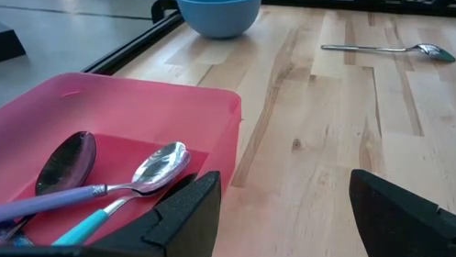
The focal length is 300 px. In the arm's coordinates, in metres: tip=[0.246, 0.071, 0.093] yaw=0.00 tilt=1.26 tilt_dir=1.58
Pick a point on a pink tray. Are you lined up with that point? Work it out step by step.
Pink tray: pixel (140, 115)
Where the gripper would land if lowered vertically: below the image
Error right in the image ≈ -0.127 m
Error up in the image ≈ 0.159 m
Image right, in the arm's axes = (cos(yaw), sin(yaw)) = (cos(0.00), sin(0.00)) = (1.000, 0.000)
Image up, in the arm's axes = (-sin(yaw), cos(yaw)) = (0.000, 1.000)
Move = error right × image right + error up × image up = -0.127 × (1.000, 0.000) + 0.159 × (0.000, 1.000) = (-0.127, 0.159) m
New position = tip + move = (0.246, 0.071) + (-0.127, 0.159) = (0.119, 0.230) m
Distance to move = √((-0.127)² + 0.159²) = 0.203 m
Lined up (within 0.02 m)? 0.203 ≥ 0.02, so no
